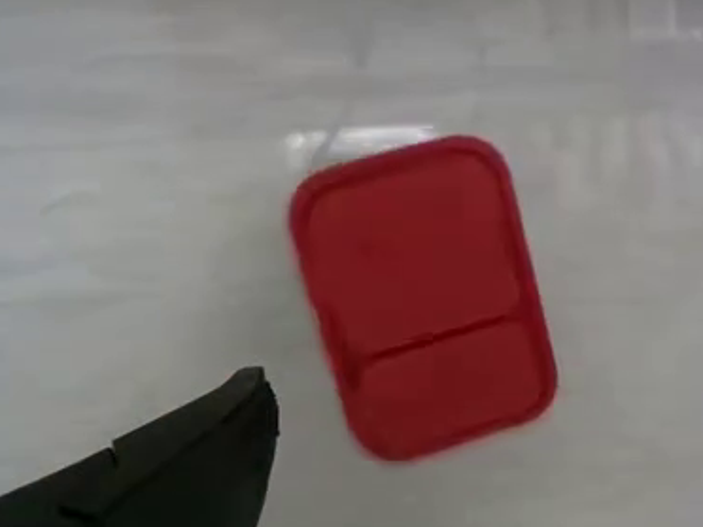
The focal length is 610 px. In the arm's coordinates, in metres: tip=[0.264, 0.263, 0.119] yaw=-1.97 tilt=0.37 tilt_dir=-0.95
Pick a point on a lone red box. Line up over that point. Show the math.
Lone red box: at (424, 295)
Where the gripper would land: (467, 379)
Error right in the picture ≈ -0.009 m
Error up in the picture ≈ 0.018 m
Picture right, in the arm's axes = (cos(yaw), sin(yaw)) = (cos(-1.97), sin(-1.97)) = (-0.389, -0.921)
Picture up, in the arm's axes = (-sin(yaw), cos(yaw)) = (0.921, -0.389)
Move = error right × picture right + error up × picture up = -0.009 × (-0.389, -0.921) + 0.018 × (0.921, -0.389) = (0.020, 0.001) m
Target = tip + move = (0.264, 0.263) + (0.020, 0.001) = (0.284, 0.264) m
Distance to move = √(0.020² + 0.001²) = 0.02002 m
Lined up before the move (within 0.02 m)? 0.02002 ≥ 0.02, so no
